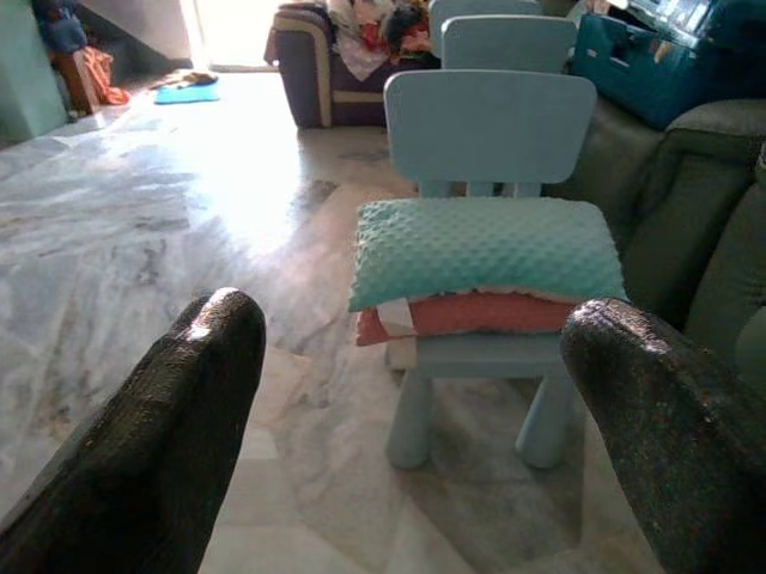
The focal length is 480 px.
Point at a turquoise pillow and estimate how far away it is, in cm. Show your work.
Location: (421, 248)
Opposite edges: (355, 256), (612, 244)
Size in pixels = √((612 - 355)² + (256 - 244)²) = 257 px
Physical size ≈ 40.8 cm
Distance = focal length · physical size / size in pixels = 480 · 40.8 / 257 = 76.2 cm
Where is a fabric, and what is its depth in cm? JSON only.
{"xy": [474, 311], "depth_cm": 76.1}
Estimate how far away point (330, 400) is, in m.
1.063
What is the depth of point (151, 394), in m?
0.064
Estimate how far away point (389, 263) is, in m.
0.740
